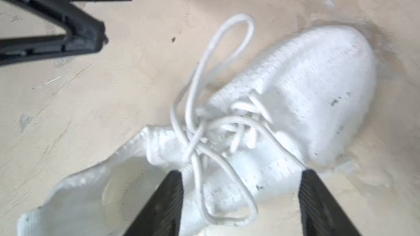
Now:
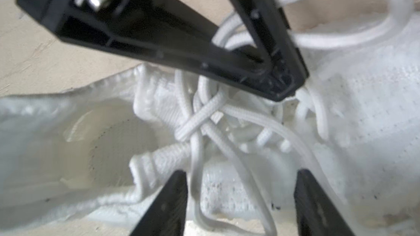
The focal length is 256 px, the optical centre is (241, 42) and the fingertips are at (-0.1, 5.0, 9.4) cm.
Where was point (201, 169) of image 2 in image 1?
[203, 181]
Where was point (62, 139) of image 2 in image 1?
[100, 202]
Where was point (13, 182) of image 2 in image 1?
[83, 232]
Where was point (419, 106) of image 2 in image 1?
[324, 88]
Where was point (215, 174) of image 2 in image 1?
[214, 182]
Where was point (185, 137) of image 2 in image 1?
[187, 158]
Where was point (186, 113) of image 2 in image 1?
[185, 142]
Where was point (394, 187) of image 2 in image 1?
[324, 143]
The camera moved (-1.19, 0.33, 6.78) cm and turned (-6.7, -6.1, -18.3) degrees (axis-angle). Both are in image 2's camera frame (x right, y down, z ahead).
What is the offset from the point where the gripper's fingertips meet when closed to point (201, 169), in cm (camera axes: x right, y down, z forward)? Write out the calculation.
In image 1: (203, 181)
Lens distortion: small, but non-square pixels can throw off triangulation
Depth ≈ 10.6 cm
Right of the camera ≈ -1.7 cm
Down from the camera ≈ 4.9 cm
Offset = (right, down, depth) - fingertips = (-1.7, 4.9, 10.6) - (-0.1, 5.0, 9.4) = (-1.6, -0.1, 1.2) cm
Between the fingers? maybe
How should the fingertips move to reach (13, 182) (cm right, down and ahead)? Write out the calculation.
In image 1: (83, 232)
Lens distortion: small
Without the rotation = (83, 232) rotated by (6.7, 6.1, 18.3) degrees = (86, 133)
Shift in x = 86 - 13 = 73 px
Pixels from centre = 86 - 241 = -155 px
Depth = (focal length · move right - pixels from centre · move ahead) / shift = (256 · (-1.19) - (-155) · 6.78) / 73 = (-304.64 - (-1050.9)) / 73 = 746.26 / 73 = 10.2 cm
Right of the camera ≈ -9.1 cm
Down from the camera ≈ 5.3 cm
Offset = (right, down, depth) - fingertips = (-9.1, 5.3, 10.2) - (-0.1, 5.0, 9.4) = (-9.0, 0.3, 0.8) cm
Between the fingers? no
